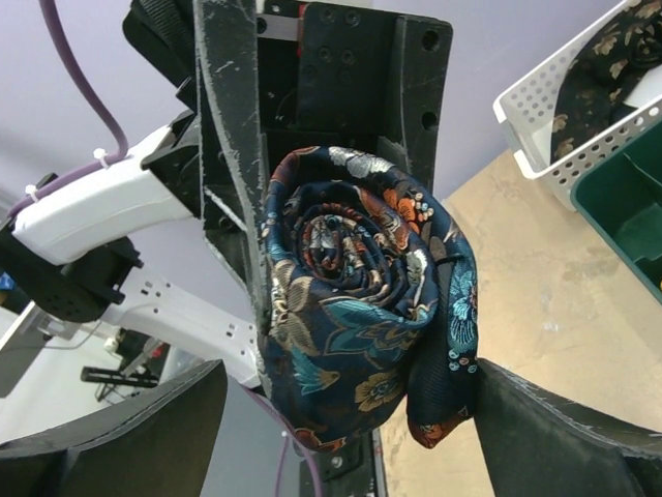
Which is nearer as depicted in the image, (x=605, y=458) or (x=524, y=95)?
(x=605, y=458)

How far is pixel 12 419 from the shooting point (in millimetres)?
2452

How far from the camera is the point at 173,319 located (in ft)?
1.642

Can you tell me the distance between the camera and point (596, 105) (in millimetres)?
558

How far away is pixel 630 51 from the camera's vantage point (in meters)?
0.538

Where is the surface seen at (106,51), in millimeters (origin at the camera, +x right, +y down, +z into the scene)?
(-314, -276, 639)

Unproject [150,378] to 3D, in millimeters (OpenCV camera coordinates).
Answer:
(-726, 524, 1828)

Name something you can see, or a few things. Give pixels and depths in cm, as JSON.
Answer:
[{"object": "white basket", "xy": [545, 114], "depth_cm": 62.3}]

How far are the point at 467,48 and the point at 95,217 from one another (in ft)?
1.736

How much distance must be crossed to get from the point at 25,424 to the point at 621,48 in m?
3.055

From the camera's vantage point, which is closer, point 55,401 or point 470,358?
point 470,358

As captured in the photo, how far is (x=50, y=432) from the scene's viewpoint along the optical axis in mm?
79

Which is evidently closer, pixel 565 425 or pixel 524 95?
pixel 565 425

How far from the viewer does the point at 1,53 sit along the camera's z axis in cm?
65.0

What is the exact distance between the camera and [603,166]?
16.62 inches

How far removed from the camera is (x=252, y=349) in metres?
0.547

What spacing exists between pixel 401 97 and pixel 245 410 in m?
0.787

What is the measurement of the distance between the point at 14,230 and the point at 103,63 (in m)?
0.351
